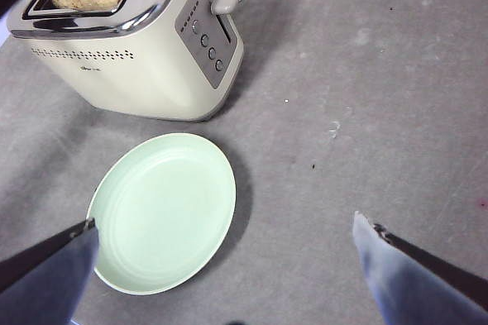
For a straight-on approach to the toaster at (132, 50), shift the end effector 0.099 m left and 0.035 m up.
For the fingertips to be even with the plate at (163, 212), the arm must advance 0.284 m.
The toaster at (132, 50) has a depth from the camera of 0.383 m.
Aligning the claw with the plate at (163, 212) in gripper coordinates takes 0.080 m left and 0.155 m down.
